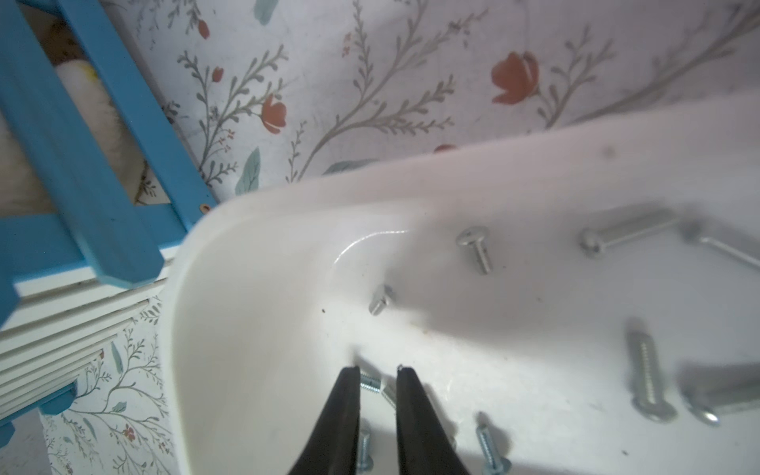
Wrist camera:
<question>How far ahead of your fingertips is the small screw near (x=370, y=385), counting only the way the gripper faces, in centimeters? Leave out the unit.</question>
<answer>1.8</answer>
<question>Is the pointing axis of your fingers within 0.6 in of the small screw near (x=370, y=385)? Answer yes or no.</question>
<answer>no</answer>
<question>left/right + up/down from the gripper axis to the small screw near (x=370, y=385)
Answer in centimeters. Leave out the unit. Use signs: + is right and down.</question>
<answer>-0.4, 2.7</answer>
